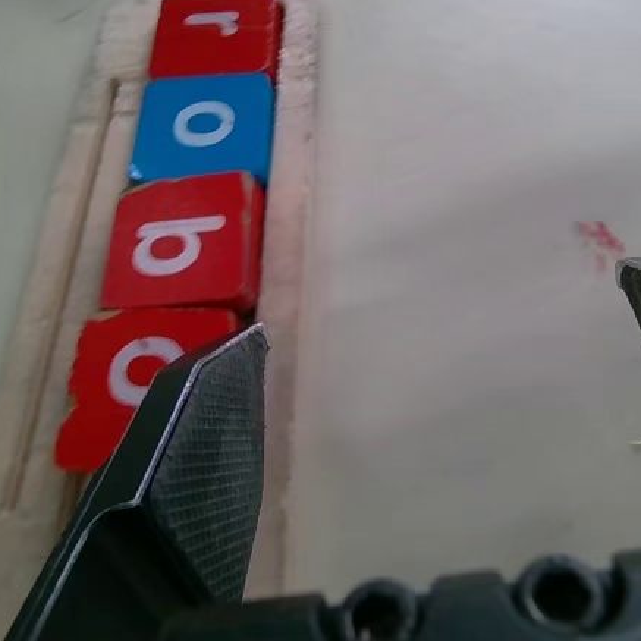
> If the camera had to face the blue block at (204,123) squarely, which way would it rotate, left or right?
left
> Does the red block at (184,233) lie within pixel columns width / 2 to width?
no
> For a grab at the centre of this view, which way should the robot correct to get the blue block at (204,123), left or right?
left
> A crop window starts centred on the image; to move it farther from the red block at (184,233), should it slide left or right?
right
